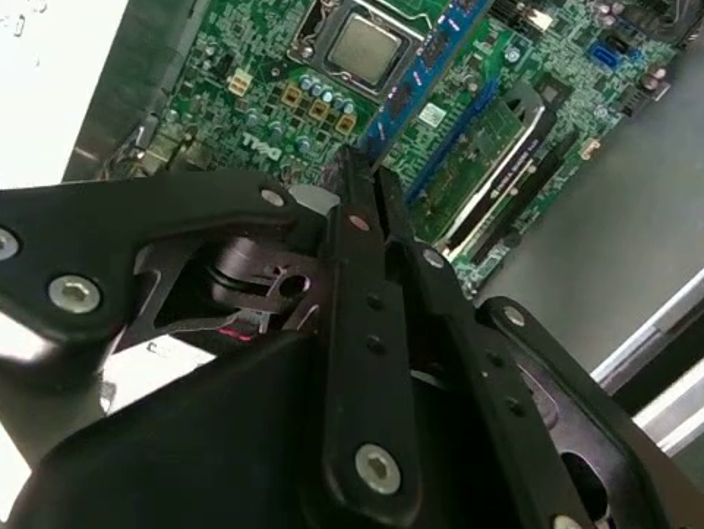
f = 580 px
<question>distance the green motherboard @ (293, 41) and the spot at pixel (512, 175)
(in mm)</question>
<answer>142 mm</answer>
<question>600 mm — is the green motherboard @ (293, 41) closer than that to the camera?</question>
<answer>Yes</answer>
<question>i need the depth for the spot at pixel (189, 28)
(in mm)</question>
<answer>322 mm</answer>
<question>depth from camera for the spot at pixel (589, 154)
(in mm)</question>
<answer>359 mm</answer>
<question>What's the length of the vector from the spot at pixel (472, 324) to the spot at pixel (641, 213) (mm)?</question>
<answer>242 mm</answer>
